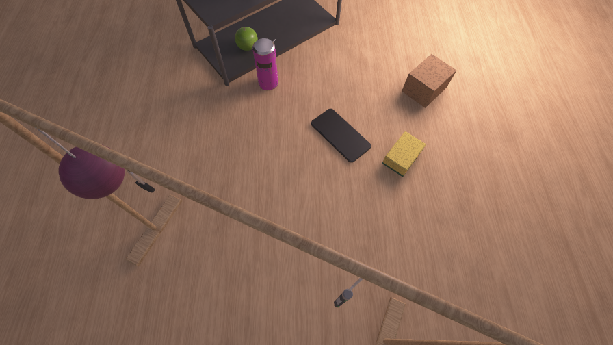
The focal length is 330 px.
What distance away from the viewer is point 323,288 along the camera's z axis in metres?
0.670

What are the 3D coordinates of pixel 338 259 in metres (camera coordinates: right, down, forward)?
(0.023, 0.062, 0.238)

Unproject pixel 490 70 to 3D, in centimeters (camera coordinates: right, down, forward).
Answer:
(51.9, -28.6, 93.4)

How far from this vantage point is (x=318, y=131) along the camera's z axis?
2.727 ft

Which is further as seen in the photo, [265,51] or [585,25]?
[585,25]

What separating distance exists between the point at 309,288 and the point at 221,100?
1.725 feet

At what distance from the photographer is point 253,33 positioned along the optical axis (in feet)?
2.950

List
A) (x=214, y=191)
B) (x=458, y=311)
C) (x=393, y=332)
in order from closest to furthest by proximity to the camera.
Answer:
(x=458, y=311), (x=393, y=332), (x=214, y=191)

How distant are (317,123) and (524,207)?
51.7 centimetres

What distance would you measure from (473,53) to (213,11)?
2.386ft

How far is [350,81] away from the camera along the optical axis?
91.1 cm

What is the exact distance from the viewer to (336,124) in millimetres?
836

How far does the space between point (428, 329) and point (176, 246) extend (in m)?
0.536

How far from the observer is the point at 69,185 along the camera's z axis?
0.370 metres

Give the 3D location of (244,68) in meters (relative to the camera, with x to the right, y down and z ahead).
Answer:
(-0.170, -0.286, 0.909)

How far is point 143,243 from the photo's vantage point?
69.4 centimetres

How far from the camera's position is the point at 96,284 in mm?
668

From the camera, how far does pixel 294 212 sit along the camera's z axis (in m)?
0.741

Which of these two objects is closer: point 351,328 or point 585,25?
point 351,328

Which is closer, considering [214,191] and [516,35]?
[214,191]

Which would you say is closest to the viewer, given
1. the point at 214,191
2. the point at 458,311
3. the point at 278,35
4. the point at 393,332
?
the point at 458,311

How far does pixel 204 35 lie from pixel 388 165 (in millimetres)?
657

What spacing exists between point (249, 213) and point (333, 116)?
62.9cm
